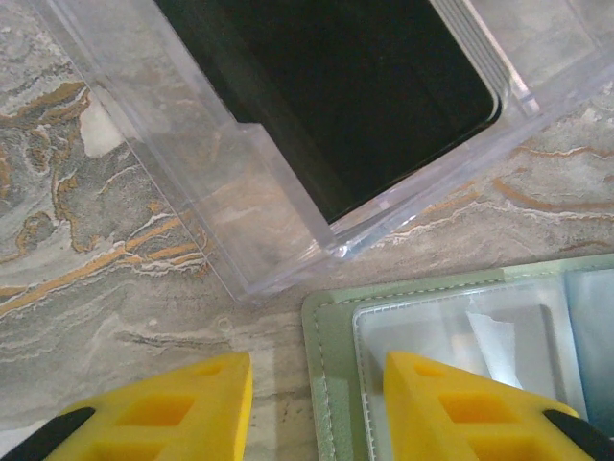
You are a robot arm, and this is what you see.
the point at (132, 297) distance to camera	9.2 cm.
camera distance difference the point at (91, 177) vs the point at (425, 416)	3.2 cm.
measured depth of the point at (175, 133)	9.7 cm.
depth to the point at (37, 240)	8.9 cm.
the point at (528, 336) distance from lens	10.9 cm.
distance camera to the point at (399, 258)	10.4 cm.
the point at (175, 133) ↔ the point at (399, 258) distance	6.8 cm.
